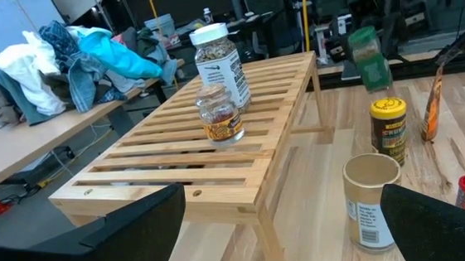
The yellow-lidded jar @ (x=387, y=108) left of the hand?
Nope

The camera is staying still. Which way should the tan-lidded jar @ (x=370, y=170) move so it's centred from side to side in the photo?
Left

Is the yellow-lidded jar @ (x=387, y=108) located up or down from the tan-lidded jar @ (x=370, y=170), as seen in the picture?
Up

